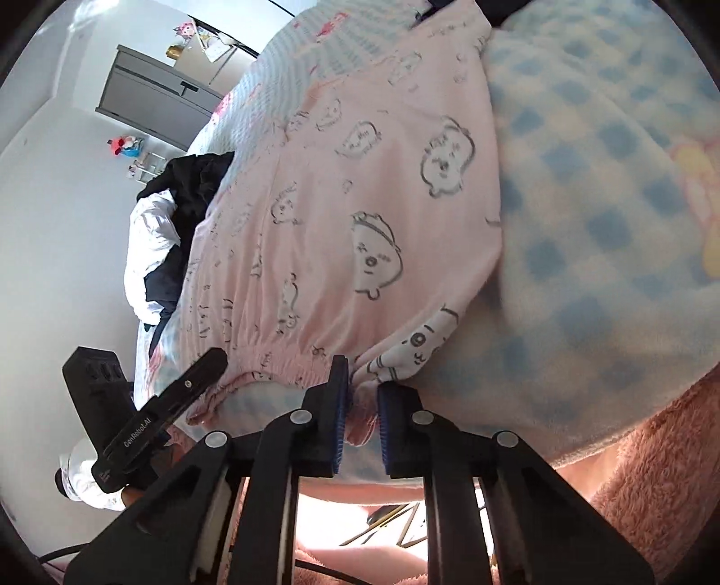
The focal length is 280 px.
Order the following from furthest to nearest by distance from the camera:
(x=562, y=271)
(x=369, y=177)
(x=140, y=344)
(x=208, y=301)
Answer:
(x=140, y=344) → (x=208, y=301) → (x=369, y=177) → (x=562, y=271)

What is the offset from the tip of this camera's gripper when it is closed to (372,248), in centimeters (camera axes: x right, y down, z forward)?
(0.6, -5.8, 0.6)

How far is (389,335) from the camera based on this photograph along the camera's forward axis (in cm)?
12.3

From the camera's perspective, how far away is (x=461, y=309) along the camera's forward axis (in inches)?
3.84

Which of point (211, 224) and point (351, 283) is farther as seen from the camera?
point (211, 224)

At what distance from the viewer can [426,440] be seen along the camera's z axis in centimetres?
7.0

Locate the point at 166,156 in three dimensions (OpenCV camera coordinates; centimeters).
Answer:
(-209.7, -148.6, 221.5)

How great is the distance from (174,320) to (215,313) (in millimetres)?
202

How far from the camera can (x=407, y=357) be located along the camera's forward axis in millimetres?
103

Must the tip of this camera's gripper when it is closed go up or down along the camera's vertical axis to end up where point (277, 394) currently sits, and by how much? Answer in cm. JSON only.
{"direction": "down", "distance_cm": 3.7}

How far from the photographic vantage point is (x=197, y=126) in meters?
2.231

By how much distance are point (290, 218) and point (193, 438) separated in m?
0.314

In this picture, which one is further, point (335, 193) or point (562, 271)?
point (335, 193)

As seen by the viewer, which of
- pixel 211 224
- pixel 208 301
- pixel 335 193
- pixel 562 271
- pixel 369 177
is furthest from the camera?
pixel 211 224

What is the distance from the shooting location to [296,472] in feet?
0.204

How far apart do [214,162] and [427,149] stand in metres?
0.628

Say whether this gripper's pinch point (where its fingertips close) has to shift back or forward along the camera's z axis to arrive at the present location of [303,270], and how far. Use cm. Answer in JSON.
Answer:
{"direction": "forward", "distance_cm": 4.7}

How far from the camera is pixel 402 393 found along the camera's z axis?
0.095 meters

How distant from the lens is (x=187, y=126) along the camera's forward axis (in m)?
2.185

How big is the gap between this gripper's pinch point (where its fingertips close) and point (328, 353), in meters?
0.023

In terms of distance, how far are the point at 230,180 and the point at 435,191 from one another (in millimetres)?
489

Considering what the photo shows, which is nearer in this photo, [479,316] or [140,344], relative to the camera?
[479,316]

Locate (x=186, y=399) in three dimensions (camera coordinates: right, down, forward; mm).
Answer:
(-126, 78, 163)

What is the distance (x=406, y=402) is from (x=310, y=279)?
0.104 metres

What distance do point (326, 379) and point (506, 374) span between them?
0.092 m

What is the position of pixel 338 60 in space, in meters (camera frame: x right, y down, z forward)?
(-0.031, -0.369, 0.324)

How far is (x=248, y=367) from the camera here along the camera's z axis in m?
0.201
